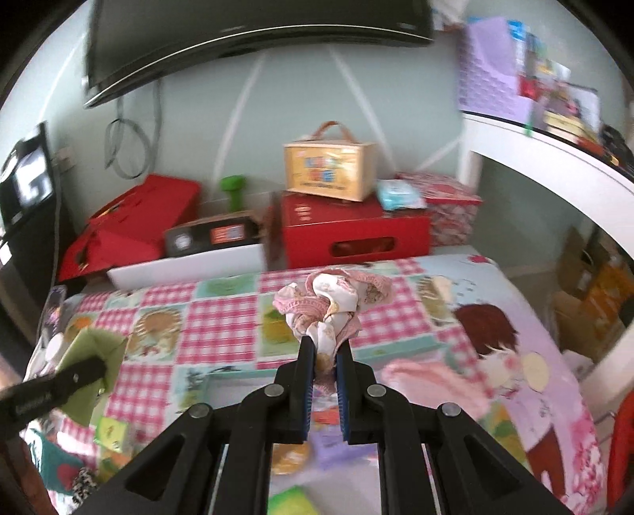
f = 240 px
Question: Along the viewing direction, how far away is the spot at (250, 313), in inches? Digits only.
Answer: 14.3

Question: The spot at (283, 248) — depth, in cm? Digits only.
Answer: 56.7

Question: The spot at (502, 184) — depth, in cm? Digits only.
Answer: 72.2

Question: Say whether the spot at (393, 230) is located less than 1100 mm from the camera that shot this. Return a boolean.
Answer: true

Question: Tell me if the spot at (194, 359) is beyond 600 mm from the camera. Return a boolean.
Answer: false

